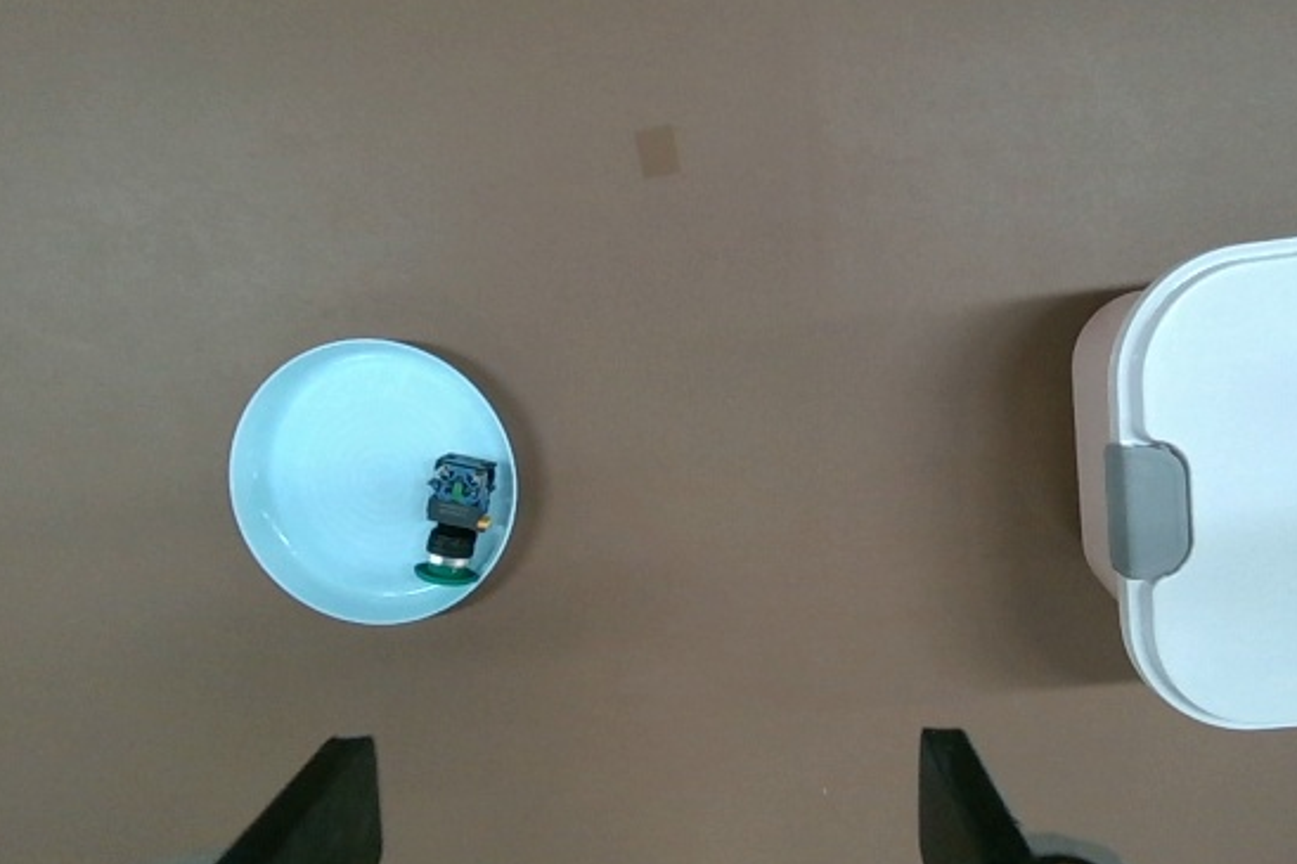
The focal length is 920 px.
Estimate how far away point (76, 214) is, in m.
0.583
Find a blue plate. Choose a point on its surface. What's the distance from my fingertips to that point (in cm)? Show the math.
Where the fingertips would meet: pixel (655, 750), depth: about 16.4 cm
Blue plate: pixel (339, 439), depth: about 59.2 cm
Forward = object depth - fingertip depth = 59.2 - 16.4 = 42.8 cm
Right of the fingertips: about -23.1 cm
Down from the fingertips: about -3.9 cm
Distance = sqrt(forward^2 + right^2 + down^2) = sqrt(42.8^2 + (-23.1)^2 + (-3.9)^2) = 48.8 cm
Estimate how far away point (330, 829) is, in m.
0.131
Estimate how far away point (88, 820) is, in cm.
63.3
